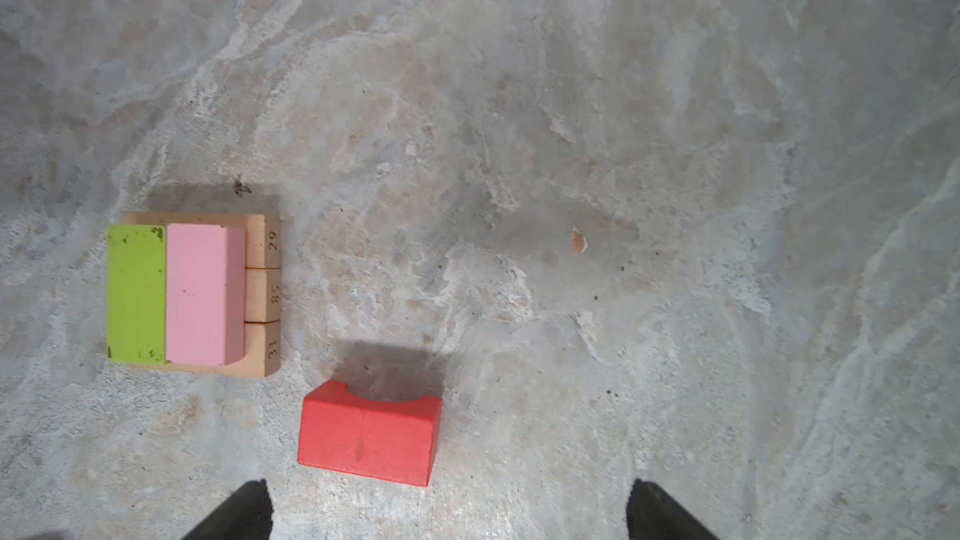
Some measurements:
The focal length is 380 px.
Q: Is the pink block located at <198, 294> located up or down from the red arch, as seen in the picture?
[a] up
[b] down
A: [a] up
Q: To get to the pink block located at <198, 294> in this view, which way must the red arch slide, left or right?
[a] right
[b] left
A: [b] left
